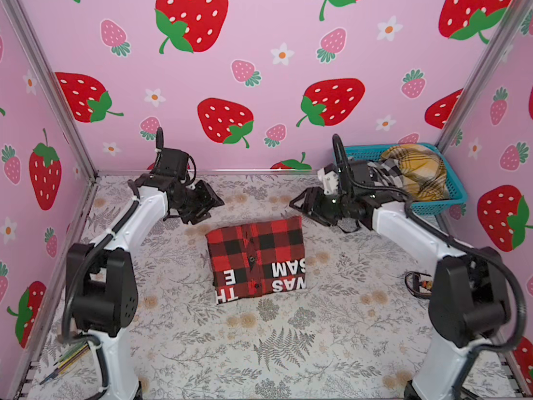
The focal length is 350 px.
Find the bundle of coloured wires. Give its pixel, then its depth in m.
(69, 362), 0.828 m
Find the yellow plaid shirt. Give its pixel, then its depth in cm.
(422, 169), 109.6 cm
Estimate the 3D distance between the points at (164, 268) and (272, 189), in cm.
44.6
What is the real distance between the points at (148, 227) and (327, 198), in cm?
42.3
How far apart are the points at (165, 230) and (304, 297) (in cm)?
45.8
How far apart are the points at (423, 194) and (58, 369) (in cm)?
108.6
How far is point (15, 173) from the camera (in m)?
0.859
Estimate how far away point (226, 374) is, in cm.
82.2
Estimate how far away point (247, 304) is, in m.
0.931
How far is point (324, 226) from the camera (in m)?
0.878
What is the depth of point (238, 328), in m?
0.891
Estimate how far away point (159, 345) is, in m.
0.862
